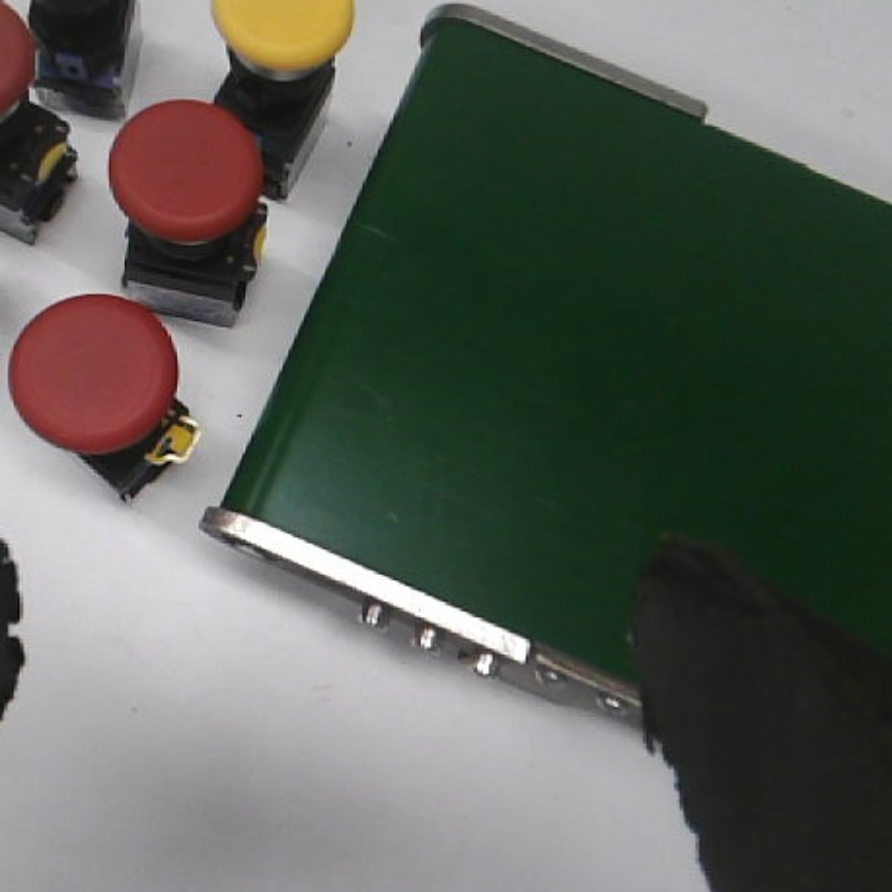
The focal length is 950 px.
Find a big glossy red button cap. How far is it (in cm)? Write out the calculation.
Position in the image: (94, 371)
Opposite edges: (10, 373), (176, 373)
Apparent size = 176 - 10 = 166 px
Physical size: about 3.7 cm
Distance = focal length * physical size / apparent size = 950 * 3.7 / 166 = 21.2 cm
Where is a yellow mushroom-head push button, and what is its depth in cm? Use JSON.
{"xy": [281, 12], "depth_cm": 25.3}
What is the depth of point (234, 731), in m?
0.275
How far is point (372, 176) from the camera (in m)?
0.256
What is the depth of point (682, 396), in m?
0.244
